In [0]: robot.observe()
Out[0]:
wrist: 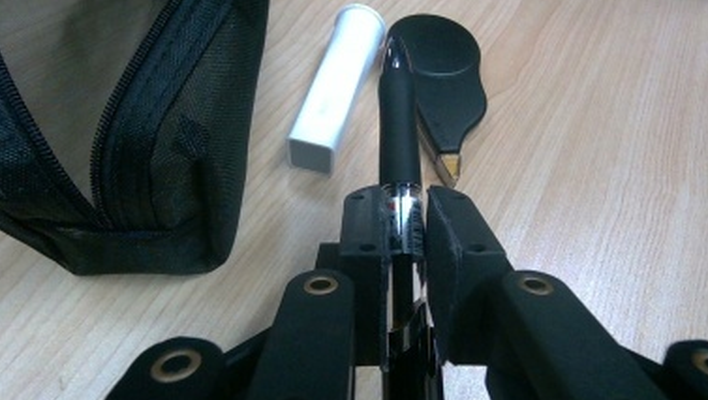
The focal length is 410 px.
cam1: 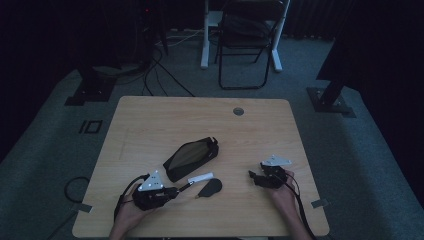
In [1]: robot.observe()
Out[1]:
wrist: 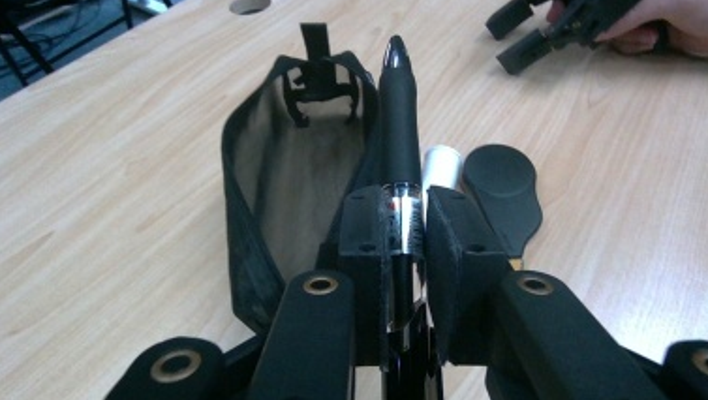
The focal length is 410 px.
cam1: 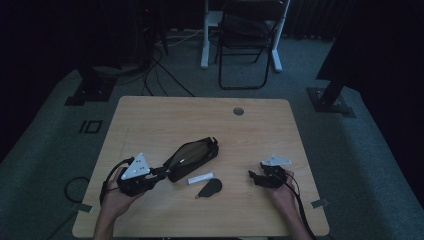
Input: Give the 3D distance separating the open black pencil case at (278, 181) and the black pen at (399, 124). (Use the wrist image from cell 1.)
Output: I get 19.3 centimetres.
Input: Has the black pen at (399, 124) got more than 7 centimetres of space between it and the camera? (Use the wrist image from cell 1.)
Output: Yes.
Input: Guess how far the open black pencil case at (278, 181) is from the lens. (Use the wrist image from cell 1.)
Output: The camera is 30.7 centimetres from the open black pencil case at (278, 181).
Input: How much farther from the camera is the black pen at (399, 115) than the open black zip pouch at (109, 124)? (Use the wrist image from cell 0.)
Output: The black pen at (399, 115) is farther by 2.5 centimetres.
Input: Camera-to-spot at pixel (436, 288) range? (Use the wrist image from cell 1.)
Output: The spot at pixel (436, 288) sits about 8.9 centimetres away.
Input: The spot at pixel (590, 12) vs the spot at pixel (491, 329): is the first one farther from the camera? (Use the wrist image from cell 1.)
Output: Yes.
